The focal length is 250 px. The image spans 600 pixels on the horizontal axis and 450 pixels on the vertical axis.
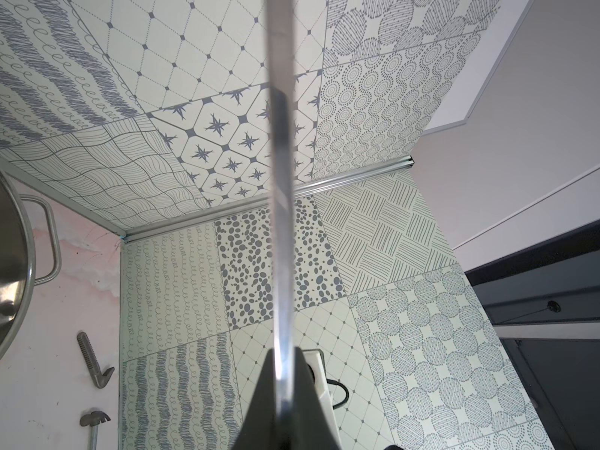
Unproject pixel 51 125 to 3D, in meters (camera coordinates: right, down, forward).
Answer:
(-0.429, -0.161, 0.404)

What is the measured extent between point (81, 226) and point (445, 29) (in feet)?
2.852

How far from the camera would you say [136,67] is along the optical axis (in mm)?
373

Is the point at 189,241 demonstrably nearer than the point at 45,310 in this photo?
No

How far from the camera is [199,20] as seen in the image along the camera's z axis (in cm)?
34.9

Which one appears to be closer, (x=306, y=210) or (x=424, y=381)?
(x=424, y=381)

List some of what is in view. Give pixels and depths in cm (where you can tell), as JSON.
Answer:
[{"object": "pot", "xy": [21, 250], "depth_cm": 26.2}, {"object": "spoon", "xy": [281, 195]}]

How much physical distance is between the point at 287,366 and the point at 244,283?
0.711 metres

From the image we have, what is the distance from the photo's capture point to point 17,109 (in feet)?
1.197

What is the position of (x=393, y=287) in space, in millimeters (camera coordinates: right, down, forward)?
(264, 166, 740)

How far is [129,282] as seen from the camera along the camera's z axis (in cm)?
74.2

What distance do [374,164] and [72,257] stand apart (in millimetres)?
863

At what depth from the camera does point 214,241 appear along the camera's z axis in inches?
31.14

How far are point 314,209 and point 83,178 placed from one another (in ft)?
2.017

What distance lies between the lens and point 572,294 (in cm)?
240.5

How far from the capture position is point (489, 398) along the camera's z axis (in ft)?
2.123

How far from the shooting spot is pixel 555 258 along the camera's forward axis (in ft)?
7.429

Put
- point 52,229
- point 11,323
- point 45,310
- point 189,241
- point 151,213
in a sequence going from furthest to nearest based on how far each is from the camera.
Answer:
point 189,241
point 151,213
point 45,310
point 52,229
point 11,323
